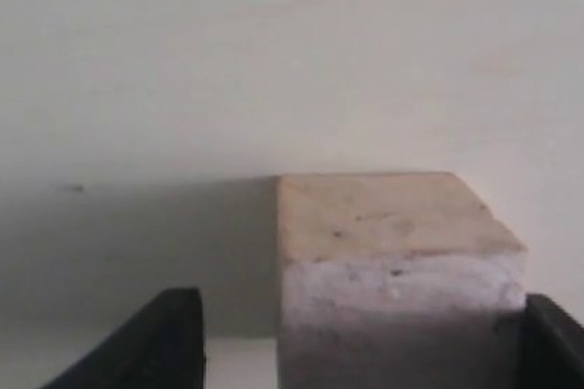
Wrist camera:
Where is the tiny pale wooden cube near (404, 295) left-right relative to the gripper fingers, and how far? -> 0.6 cm right
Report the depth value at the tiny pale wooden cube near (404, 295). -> around 10.8 cm
